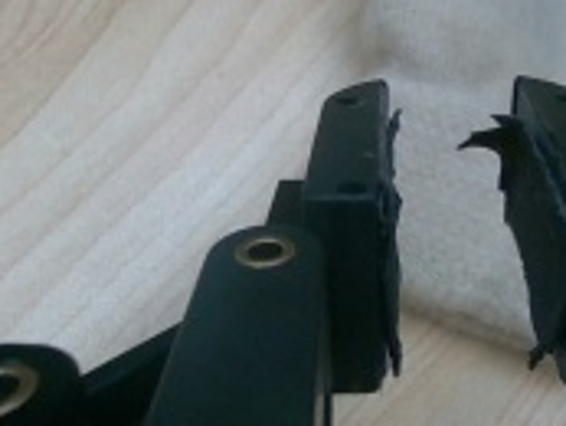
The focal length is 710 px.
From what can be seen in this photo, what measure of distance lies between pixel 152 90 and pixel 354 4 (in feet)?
0.206

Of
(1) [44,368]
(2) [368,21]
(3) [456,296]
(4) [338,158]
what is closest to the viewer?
(1) [44,368]

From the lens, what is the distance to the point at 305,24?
0.199 metres

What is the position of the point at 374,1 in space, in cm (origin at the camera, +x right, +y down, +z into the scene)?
(2.3, -5.4, 17.8)

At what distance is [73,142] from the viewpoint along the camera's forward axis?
17.9cm

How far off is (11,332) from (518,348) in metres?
0.107

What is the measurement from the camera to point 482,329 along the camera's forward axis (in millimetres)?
156

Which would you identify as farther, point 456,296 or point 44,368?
point 456,296

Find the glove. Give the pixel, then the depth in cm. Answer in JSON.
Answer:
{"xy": [528, 37], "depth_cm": 17.6}

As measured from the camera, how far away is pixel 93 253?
0.166 meters

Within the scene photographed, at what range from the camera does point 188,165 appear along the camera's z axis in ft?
0.580

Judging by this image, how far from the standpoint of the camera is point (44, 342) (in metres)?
0.157

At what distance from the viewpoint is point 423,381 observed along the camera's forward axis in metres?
0.152

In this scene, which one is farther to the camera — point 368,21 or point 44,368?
point 368,21

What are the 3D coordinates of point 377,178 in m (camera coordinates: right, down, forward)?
(0.011, -0.004, 0.082)

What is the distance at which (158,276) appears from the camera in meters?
0.163

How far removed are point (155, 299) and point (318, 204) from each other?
8.8cm

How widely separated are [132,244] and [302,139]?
4.8 cm
